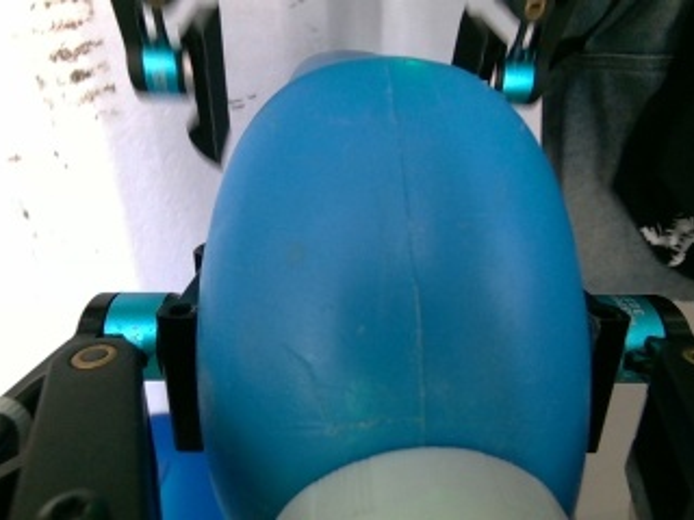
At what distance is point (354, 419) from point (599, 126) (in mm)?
425

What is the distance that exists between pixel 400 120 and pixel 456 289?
27mm

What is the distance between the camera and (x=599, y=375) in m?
0.086

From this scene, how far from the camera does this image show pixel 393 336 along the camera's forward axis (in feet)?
0.209

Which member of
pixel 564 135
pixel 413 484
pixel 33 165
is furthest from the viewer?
pixel 564 135

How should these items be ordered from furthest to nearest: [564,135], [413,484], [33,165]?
1. [564,135]
2. [33,165]
3. [413,484]

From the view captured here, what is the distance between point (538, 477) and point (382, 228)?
39 millimetres

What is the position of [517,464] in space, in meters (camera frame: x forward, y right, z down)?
(0.062, 0.022, 0.027)

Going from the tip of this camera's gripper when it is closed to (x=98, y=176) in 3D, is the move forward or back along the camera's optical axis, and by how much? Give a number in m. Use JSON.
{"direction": "forward", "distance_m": 0.145}

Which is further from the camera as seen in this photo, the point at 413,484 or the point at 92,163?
the point at 92,163

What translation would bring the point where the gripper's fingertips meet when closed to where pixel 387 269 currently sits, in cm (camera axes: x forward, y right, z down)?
(-4.8, 0.0, -0.6)

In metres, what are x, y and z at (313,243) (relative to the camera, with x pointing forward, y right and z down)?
(0.067, -0.005, -0.002)

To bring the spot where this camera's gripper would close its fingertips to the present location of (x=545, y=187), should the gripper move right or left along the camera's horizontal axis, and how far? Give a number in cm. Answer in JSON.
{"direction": "right", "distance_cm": 2.5}

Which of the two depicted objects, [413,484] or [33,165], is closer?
[413,484]

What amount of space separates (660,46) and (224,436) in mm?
423

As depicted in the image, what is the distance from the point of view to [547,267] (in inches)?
2.72

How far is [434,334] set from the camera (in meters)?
0.064

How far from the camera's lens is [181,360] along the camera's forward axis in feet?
0.270

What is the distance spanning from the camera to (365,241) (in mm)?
66

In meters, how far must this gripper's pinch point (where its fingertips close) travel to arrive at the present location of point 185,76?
0.076

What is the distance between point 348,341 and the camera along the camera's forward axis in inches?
2.50

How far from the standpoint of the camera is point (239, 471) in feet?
0.215

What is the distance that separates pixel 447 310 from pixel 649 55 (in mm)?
400

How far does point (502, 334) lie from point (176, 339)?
2.12 inches

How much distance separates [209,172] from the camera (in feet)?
0.859

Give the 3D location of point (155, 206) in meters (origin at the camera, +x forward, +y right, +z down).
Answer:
(0.267, -0.110, -0.031)
